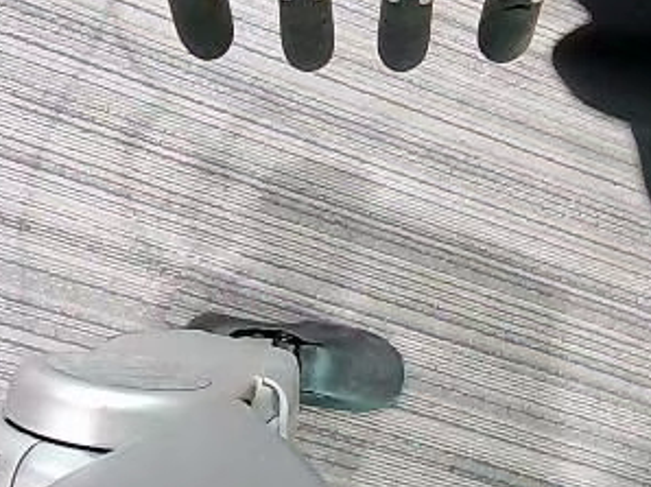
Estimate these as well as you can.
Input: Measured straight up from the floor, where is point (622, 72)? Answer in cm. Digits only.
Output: 49.8
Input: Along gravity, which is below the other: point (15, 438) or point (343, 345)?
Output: point (343, 345)
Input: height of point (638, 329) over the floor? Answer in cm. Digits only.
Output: 0.0
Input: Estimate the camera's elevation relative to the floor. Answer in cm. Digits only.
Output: 54.9
